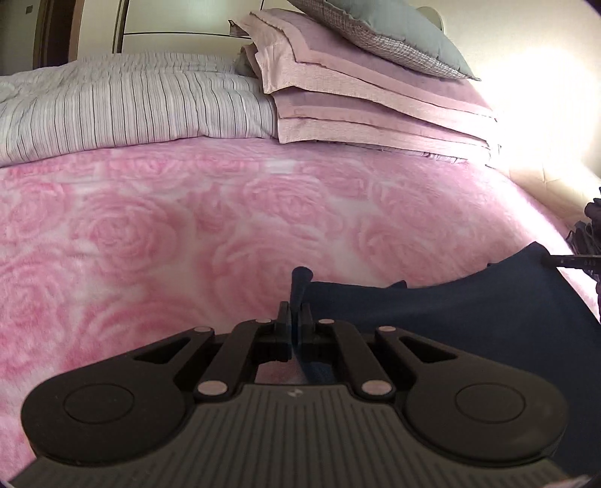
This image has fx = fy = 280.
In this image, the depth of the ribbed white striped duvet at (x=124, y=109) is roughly 33 cm.
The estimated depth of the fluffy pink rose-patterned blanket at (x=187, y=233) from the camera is 24 cm.
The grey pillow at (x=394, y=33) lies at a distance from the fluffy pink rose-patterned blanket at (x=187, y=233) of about 47 cm.
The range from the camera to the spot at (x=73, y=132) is 29 cm.
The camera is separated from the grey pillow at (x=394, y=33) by 37 cm.
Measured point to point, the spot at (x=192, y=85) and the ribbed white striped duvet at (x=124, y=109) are 12 cm apart.
